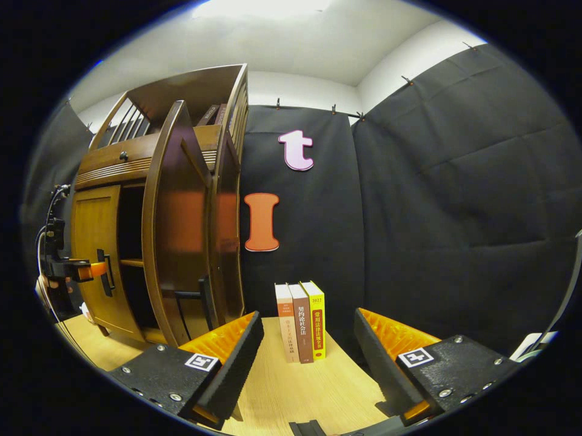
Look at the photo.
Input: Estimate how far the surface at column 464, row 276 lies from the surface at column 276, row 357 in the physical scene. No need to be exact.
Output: I'd say 746 mm.
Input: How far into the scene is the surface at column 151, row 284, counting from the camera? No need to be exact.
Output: It's roughly 121 mm from the lens.
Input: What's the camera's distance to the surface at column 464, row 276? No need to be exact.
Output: 454 mm or so.
